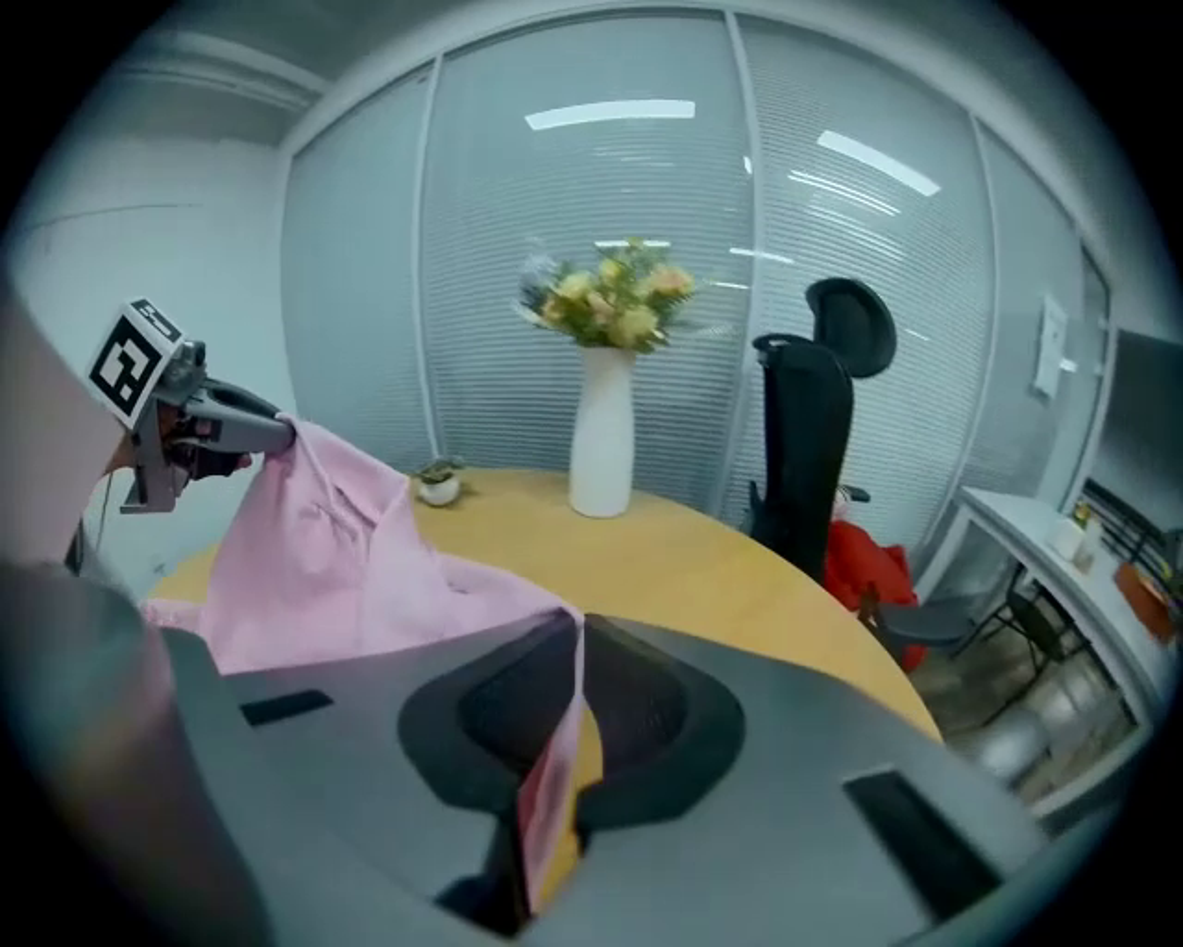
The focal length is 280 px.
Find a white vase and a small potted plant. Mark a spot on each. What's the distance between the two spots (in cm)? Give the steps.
White vase: at (601, 444), depth ≈ 37.3 cm
Small potted plant: at (437, 478), depth ≈ 39.8 cm
Gap across the image ≈ 25.4 cm
Depth gap = 39.8 - 37.3 = 2.5 cm
Total distance = sqrt(gap across the image^2 + depth gap^2) = sqrt(25.4^2 + 2.5^2) = 25.5 cm
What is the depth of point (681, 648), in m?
0.08
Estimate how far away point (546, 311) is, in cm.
29.3
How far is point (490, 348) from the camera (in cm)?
84.7
